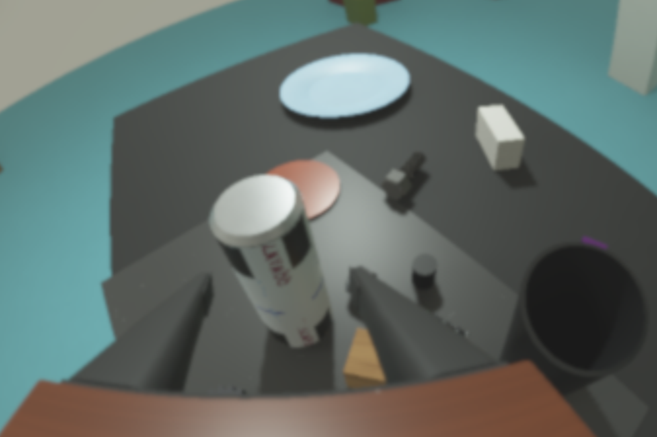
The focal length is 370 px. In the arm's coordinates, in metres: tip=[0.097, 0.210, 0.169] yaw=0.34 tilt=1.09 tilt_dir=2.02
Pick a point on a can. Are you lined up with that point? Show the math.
Can: at (275, 256)
Going straight down, the gripper lands at: (330, 393)
Offset right in the image ≈ -0.009 m
Offset up in the image ≈ 0.040 m
Image right, in the arm's axes = (cos(yaw), sin(yaw)) = (cos(0.34), sin(0.34)) = (0.943, 0.333)
Image up, in the arm's axes = (-sin(yaw), cos(yaw)) = (-0.333, 0.943)
Move = offset right · image right + offset up · image up = -0.009 · (0.943, 0.333) + 0.040 · (-0.333, 0.943) = (-0.022, 0.035) m
Target = tip + move = (0.097, 0.210) + (-0.022, 0.035) = (0.075, 0.245) m
Length of the move = √((-0.022)² + 0.035²) = 0.041 m
Lined up (within 0.02 m)? 0.041 ≥ 0.02, so no
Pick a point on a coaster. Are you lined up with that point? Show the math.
Coaster: at (312, 184)
Going straight down, the gripper lands at: (330, 393)
Offset right in the image ≈ 0.009 m (measured in the arm's xy plane; from this camera angle, the point appears left of the landing spot)
Offset up in the image ≈ 0.220 m
Image right, in the arm's axes = (cos(yaw), sin(yaw)) = (cos(0.34), sin(0.34)) = (0.943, 0.333)
Image up, in the arm's axes = (-sin(yaw), cos(yaw)) = (-0.333, 0.943)
Move = offset right · image right + offset up · image up = 0.009 · (0.943, 0.333) + 0.220 · (-0.333, 0.943) = (-0.065, 0.210) m
Target = tip + move = (0.097, 0.210) + (-0.065, 0.210) = (0.032, 0.420) m
Length of the move = √((-0.065)² + 0.210²) = 0.220 m
Lined up (within 0.02 m)? 0.220 ≥ 0.02, so no
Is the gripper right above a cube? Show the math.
Cube: at (363, 363)
Going straight down, the gripper lands at: (330, 393)
Offset right in the image ≈ 0.027 m
Offset up in the image ≈ 0.006 m
Image right, in the arm's axes = (cos(yaw), sin(yaw)) = (cos(0.34), sin(0.34)) = (0.943, 0.333)
Image up, in the arm's axes = (-sin(yaw), cos(yaw)) = (-0.333, 0.943)
Move = offset right · image right + offset up · image up = 0.027 · (0.943, 0.333) + 0.006 · (-0.333, 0.943) = (0.023, 0.015) m
Target = tip + move = (0.097, 0.210) + (0.023, 0.015) = (0.120, 0.225) m
Length of the move = √(0.023² + 0.015²) = 0.027 m
Lined up (within 0.02 m)? 0.027 ≥ 0.02, so no
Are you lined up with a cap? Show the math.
Cap: at (424, 272)
Going straight down, the gripper lands at: (330, 393)
Offset right in the image ≈ 0.084 m
Offset up in the image ≈ 0.073 m
Image right, in the arm's axes = (cos(yaw), sin(yaw)) = (cos(0.34), sin(0.34)) = (0.943, 0.333)
Image up, in the arm's axes = (-sin(yaw), cos(yaw)) = (-0.333, 0.943)
Move = offset right · image right + offset up · image up = 0.084 · (0.943, 0.333) + 0.073 · (-0.333, 0.943) = (0.055, 0.097) m
Target = tip + move = (0.097, 0.210) + (0.055, 0.097) = (0.152, 0.307) m
Length of the move = √(0.055² + 0.097²) = 0.112 m
Lined up (within 0.02 m)? 0.112 ≥ 0.02, so no
